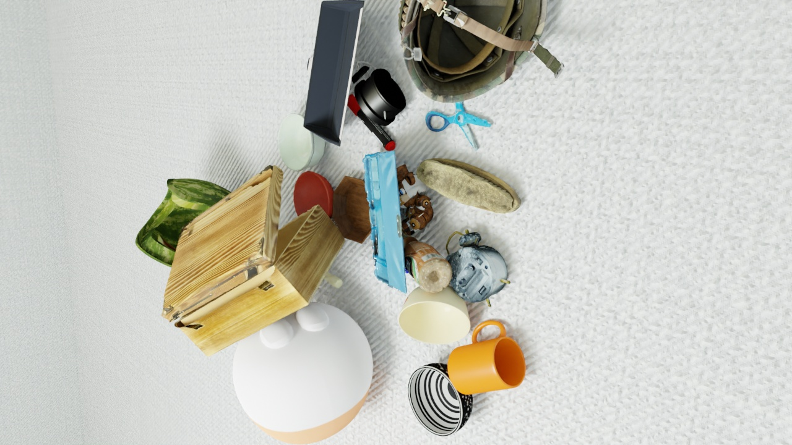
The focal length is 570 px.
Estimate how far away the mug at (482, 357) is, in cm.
90.2
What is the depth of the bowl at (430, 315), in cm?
95.0
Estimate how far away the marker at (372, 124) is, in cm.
105.0
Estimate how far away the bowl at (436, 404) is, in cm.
97.1
